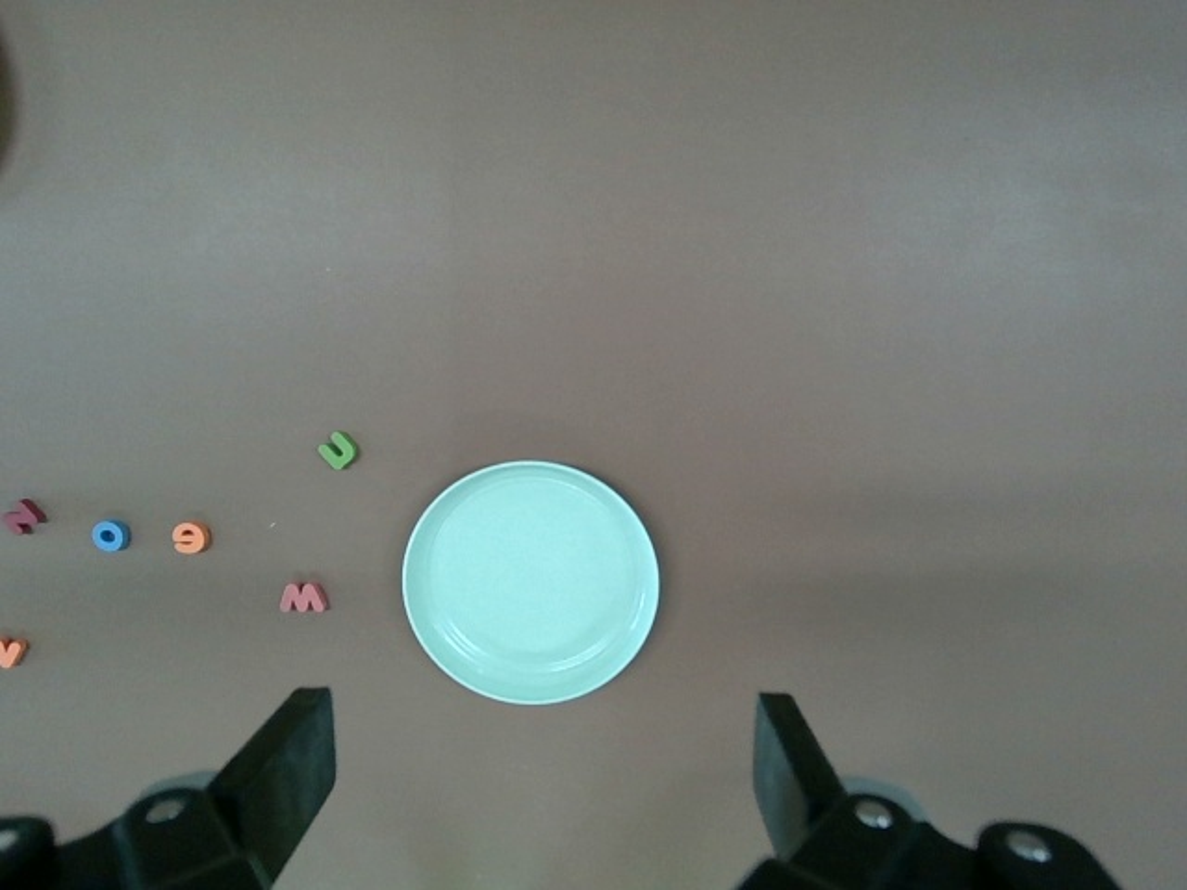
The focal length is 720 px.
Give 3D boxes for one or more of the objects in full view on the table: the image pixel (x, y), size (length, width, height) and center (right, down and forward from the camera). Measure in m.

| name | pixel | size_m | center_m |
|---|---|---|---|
| turquoise plate | [527, 583] | [0.194, 0.192, 0.019] | [-0.049, 0.111, 0.570] |

